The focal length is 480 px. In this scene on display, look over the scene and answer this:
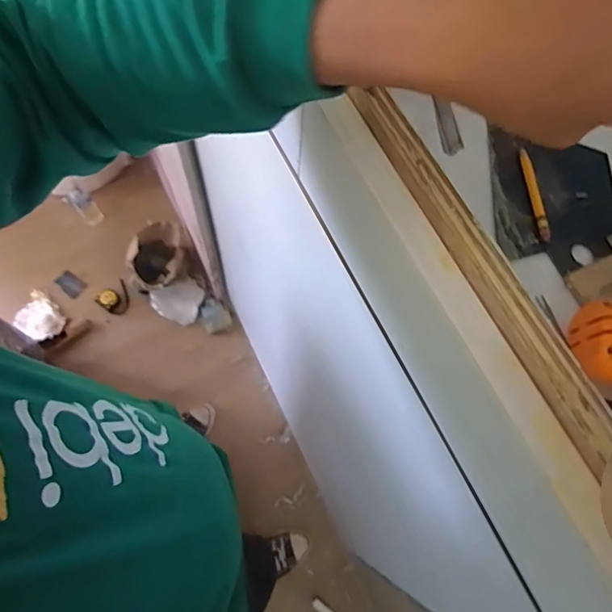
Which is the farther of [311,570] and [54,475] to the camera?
[311,570]

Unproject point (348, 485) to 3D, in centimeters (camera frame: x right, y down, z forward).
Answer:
(11.6, 49.3, 132.3)

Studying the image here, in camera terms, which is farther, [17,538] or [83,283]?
[83,283]

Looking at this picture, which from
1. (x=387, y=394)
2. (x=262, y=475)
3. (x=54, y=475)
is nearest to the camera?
(x=54, y=475)

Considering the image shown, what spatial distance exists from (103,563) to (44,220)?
1689 millimetres

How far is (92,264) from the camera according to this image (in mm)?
1683

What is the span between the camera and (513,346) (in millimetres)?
251

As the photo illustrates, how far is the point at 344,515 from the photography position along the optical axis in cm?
132.0

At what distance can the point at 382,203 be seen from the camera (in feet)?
1.110

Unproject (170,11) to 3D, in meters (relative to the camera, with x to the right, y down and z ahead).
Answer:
(-0.063, -0.137, 0.225)

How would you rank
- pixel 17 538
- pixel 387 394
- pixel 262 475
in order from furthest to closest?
1. pixel 262 475
2. pixel 387 394
3. pixel 17 538

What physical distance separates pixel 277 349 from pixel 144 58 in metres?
1.245

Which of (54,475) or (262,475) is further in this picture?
(262,475)

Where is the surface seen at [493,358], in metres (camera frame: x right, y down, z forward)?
(0.119, 0.033, 0.305)

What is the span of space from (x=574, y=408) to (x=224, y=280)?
50.87 inches

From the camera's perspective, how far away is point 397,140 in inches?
11.33

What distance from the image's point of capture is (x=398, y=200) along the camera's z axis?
332 millimetres

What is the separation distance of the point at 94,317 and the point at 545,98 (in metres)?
1.599

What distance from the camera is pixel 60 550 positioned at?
0.258 metres

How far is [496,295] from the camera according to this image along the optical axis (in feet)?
0.838

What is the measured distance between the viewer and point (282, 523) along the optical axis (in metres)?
1.382

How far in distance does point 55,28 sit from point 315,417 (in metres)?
1.283

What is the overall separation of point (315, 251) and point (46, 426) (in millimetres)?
1084
